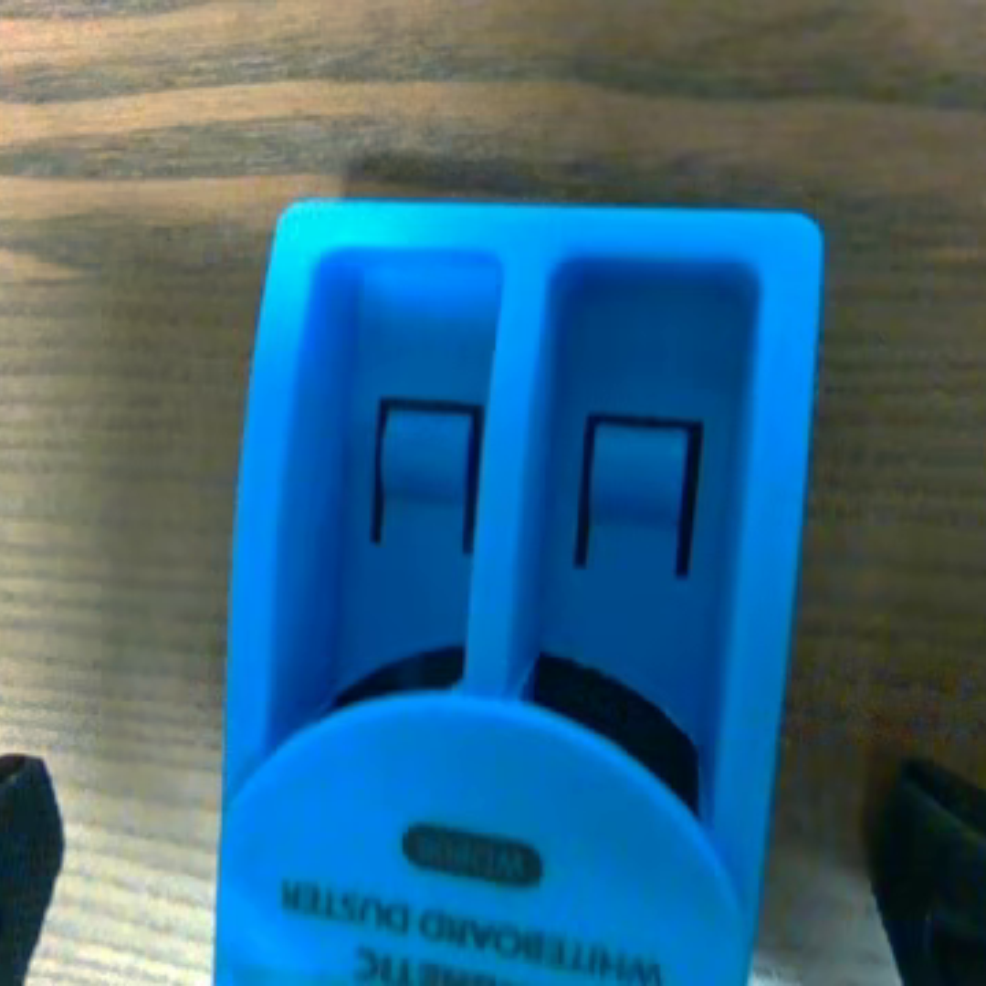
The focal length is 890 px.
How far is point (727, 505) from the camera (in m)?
0.083
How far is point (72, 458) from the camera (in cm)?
11.6
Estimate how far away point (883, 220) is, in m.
0.093
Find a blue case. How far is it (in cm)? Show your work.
Pixel: (535, 365)
Edge pixels: (235, 583), (790, 615)
Span in the image = √((790 - 235)² + (615 - 583)²) = 556 px
Physical span ≈ 5.1 cm
Distance from the camera = focal length · physical span / span in the image = 890 · 5.1 / 556 = 8.2 cm
